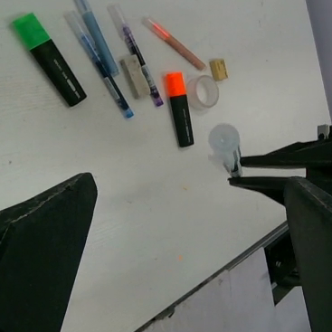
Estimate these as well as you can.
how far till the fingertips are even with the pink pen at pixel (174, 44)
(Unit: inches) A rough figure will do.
14 in forward.
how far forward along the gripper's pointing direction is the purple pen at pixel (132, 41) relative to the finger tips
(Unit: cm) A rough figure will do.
It's 31 cm.
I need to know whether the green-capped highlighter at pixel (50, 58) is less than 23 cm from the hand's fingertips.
no
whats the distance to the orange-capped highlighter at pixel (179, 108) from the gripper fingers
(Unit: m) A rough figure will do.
The fingertips are 0.36 m from the orange-capped highlighter at pixel (179, 108).
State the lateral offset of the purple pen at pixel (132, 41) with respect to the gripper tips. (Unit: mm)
Just about 87 mm to the left.
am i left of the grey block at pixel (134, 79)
no
